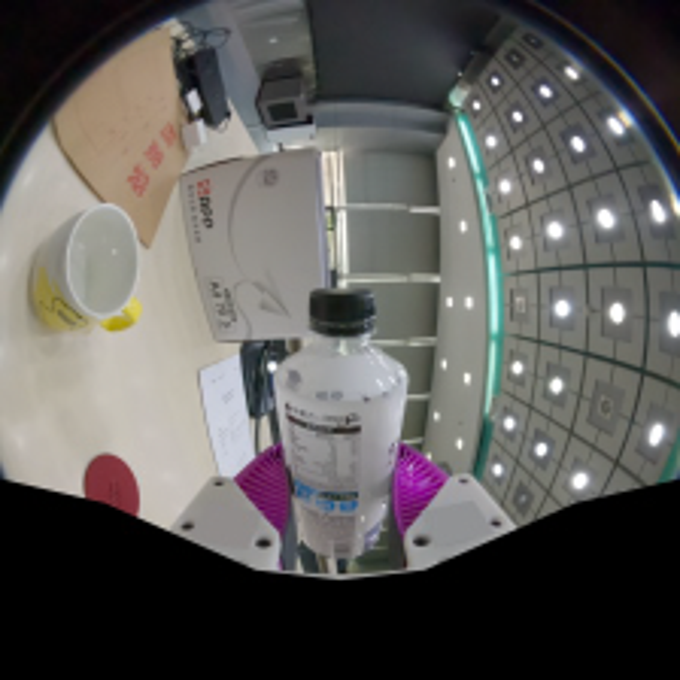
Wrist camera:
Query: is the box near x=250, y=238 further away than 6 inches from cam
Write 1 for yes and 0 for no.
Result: 1
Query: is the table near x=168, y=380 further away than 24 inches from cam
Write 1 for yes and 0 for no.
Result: 0
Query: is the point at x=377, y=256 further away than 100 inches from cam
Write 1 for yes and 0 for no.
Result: 1
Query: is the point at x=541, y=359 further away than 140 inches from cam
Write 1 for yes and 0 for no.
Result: 0
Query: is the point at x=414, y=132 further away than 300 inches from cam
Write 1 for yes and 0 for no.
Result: 0
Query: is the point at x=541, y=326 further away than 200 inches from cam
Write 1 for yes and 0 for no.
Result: 0
